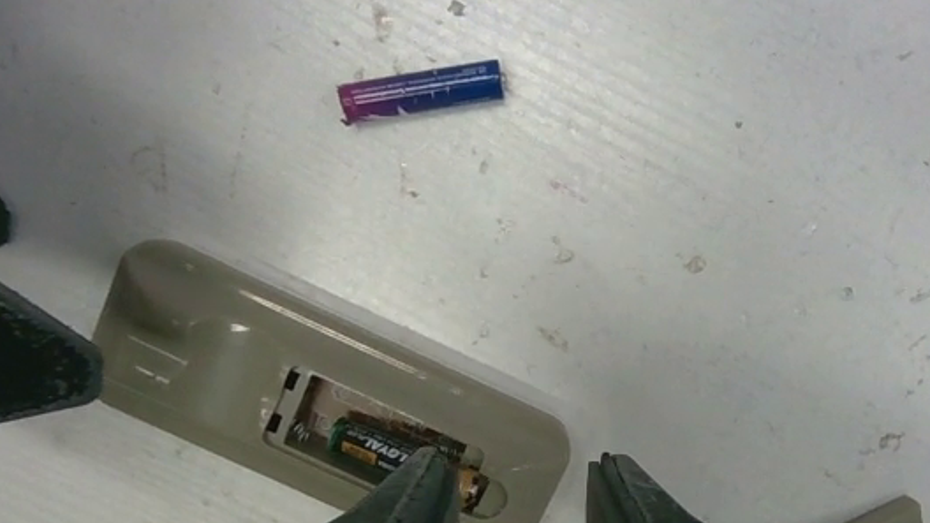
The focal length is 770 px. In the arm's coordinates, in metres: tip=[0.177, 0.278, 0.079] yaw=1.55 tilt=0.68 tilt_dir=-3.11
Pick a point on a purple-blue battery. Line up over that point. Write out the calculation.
Purple-blue battery: pixel (471, 83)
Spot straight below the gripper: (533, 382)
Error right in the image ≈ -0.016 m
Error up in the image ≈ 0.082 m
Image right, in the arm's axes = (cos(yaw), sin(yaw)) = (cos(1.55), sin(1.55)) = (0.021, 1.000)
Image up, in the arm's axes = (-sin(yaw), cos(yaw)) = (-1.000, 0.021)
Move = error right × image right + error up × image up = -0.016 × (0.021, 1.000) + 0.082 × (-1.000, 0.021) = (-0.082, -0.014) m
Goal = tip + move = (0.177, 0.278) + (-0.082, -0.014) = (0.095, 0.264) m
Length of the move = √((-0.082)² + (-0.014)²) = 0.083 m
Lined up already (within 0.02 m)? 0.083 ≥ 0.02, so no
